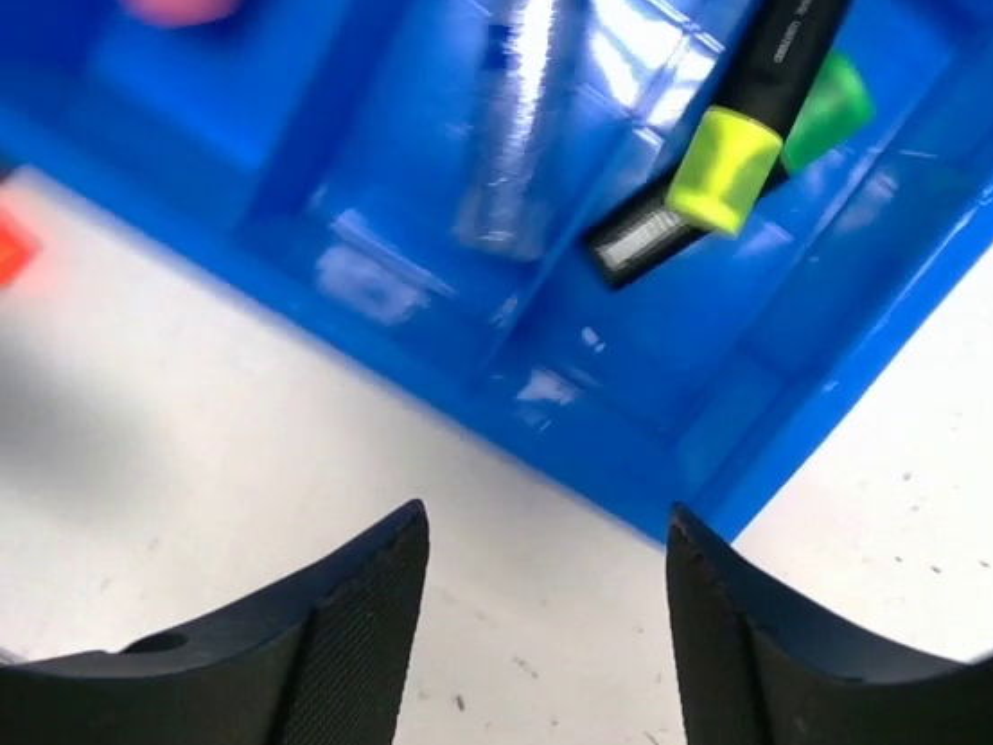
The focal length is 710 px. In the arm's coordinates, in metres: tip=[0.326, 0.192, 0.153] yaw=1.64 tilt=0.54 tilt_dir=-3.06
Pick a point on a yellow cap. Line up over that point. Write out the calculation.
Yellow cap: pixel (731, 153)
Going straight down, the gripper lands at: (557, 408)
Offset right in the image ≈ 0.052 m
Offset up in the image ≈ 0.076 m
Image right, in the arm's axes = (cos(yaw), sin(yaw)) = (cos(1.64), sin(1.64)) = (-0.069, 0.998)
Image up, in the arm's axes = (-sin(yaw), cos(yaw)) = (-0.998, -0.069)
Move = offset right × image right + offset up × image up = 0.052 × (-0.069, 0.998) + 0.076 × (-0.998, -0.069) = (-0.079, 0.047) m
Target = tip + move = (0.326, 0.192) + (-0.079, 0.047) = (0.247, 0.239) m
Distance to move = √((-0.079)² + 0.047²) = 0.092 m
Lined up to begin with (within 0.02 m)? 0.092 ≥ 0.02, so no
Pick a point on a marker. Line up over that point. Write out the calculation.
Marker: pixel (780, 54)
Going straight down, the gripper lands at: (557, 408)
Offset right in the image ≈ 0.065 m
Offset up in the image ≈ 0.103 m
Image right, in the arm's axes = (cos(yaw), sin(yaw)) = (cos(1.64), sin(1.64)) = (-0.069, 0.998)
Image up, in the arm's axes = (-sin(yaw), cos(yaw)) = (-0.998, -0.069)
Move = offset right × image right + offset up × image up = 0.065 × (-0.069, 0.998) + 0.103 × (-0.998, -0.069) = (-0.107, 0.058) m
Target = tip + move = (0.326, 0.192) + (-0.107, 0.058) = (0.219, 0.250) m
Distance to move = √((-0.107)² + 0.058²) = 0.122 m
Lined up to begin with (within 0.02 m)? 0.122 ≥ 0.02, so no
